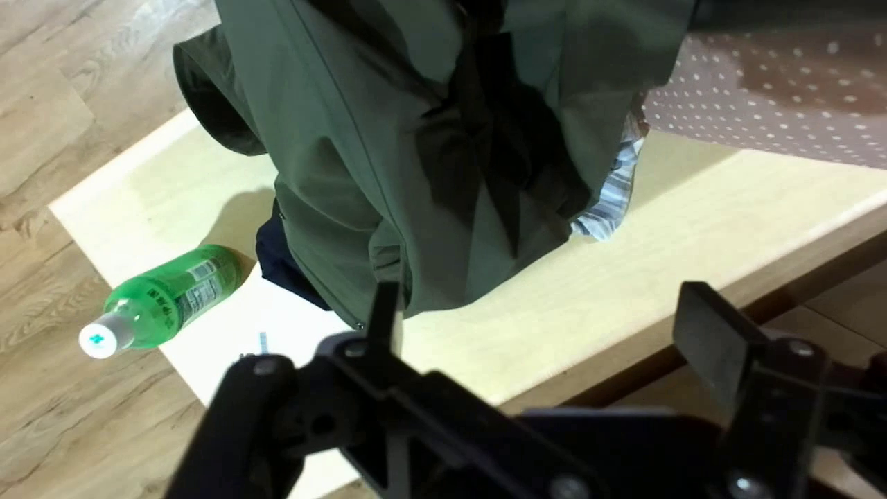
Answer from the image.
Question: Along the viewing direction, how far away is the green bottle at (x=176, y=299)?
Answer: around 46.8 cm

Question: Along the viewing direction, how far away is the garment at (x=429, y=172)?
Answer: around 29.5 cm

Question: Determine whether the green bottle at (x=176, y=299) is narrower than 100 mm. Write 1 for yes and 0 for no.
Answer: 1

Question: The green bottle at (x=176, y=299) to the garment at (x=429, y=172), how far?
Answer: around 30.8 cm

